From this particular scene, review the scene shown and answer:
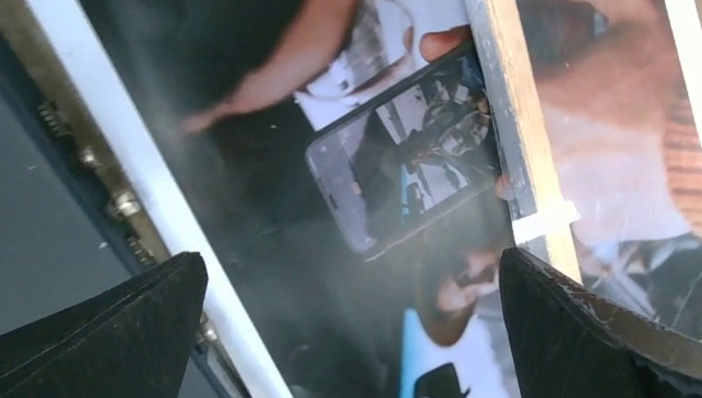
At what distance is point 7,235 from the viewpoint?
0.205 metres

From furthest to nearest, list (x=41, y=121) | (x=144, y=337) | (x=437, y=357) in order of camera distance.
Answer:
(x=437, y=357), (x=41, y=121), (x=144, y=337)

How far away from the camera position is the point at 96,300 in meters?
0.109

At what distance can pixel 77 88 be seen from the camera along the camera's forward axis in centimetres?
23.4

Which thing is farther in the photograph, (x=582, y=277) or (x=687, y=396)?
(x=582, y=277)

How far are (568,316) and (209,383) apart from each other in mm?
177

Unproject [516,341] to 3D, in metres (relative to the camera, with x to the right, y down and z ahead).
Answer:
(0.041, 0.035, 0.134)

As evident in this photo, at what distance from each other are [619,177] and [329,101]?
169mm

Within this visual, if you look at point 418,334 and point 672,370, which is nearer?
point 672,370

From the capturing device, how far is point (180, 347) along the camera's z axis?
13.2 cm

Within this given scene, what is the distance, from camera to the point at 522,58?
252 millimetres

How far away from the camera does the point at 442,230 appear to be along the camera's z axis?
11.15 inches

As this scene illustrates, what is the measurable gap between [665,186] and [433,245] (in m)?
0.143

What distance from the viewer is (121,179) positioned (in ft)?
0.814

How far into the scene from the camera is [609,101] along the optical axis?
285mm

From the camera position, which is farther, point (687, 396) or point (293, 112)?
point (293, 112)

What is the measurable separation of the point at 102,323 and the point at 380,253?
19.2cm

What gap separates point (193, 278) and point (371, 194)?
141 mm

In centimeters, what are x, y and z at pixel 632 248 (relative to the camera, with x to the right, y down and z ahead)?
(16.3, 2.8, 31.0)

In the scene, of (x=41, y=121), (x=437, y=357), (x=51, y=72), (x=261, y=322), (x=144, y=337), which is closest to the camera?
(x=144, y=337)

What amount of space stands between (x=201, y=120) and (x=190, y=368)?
0.105m

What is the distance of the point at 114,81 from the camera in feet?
0.767

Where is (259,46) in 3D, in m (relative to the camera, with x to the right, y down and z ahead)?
(-0.041, -0.068, 0.245)
